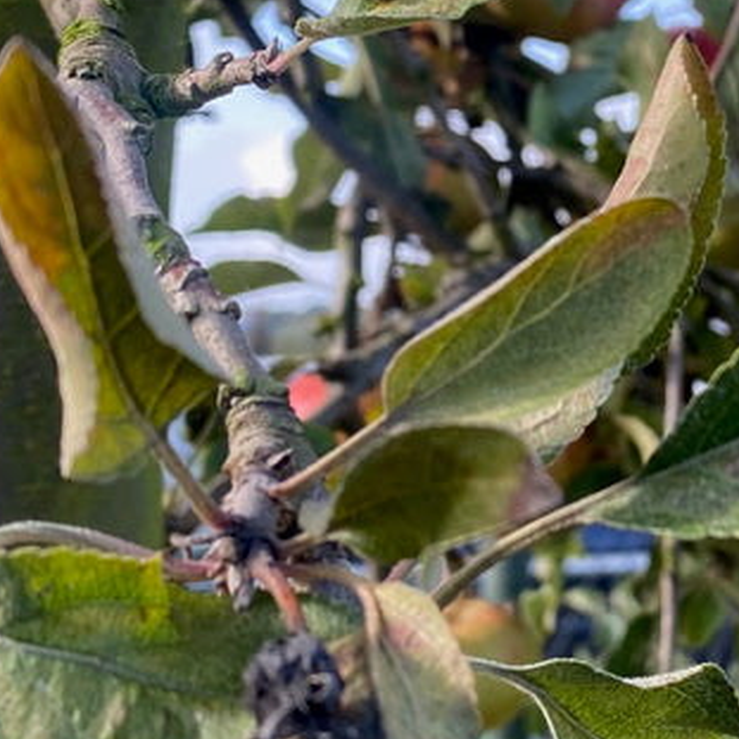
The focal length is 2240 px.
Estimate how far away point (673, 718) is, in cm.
28.4
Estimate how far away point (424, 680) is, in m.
0.24
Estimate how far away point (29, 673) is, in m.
0.25
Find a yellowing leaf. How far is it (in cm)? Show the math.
Location: (77, 269)
Edges: (3, 48), (139, 457)
Span in the image = sqrt((139 - 3)^2 + (457 - 48)^2) = 431 px
Actual span ≈ 5.4 cm
Depth = focal length * actual span / span in the image = 2240 * 5.4 / 431 = 28.1 cm
